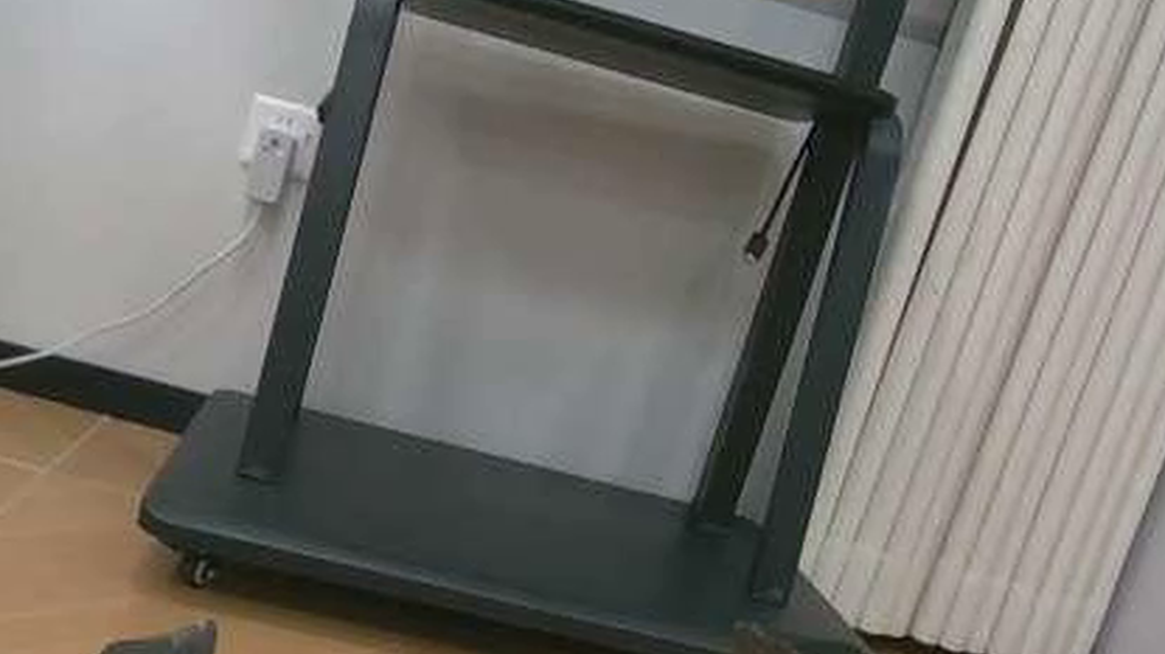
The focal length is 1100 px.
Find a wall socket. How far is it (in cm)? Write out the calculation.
Pixel: (279, 144)
Edges: (265, 199), (289, 101)
Apparent size = √((289 − 265)² + (199 − 101)²) = 101 px
True size ≈ 12.2 cm
Depth = focal length × true size / apparent size = 1100 × 12.2 / 101 = 132.9 cm
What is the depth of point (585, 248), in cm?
134.1
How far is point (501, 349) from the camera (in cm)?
137.0
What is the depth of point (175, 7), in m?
1.288
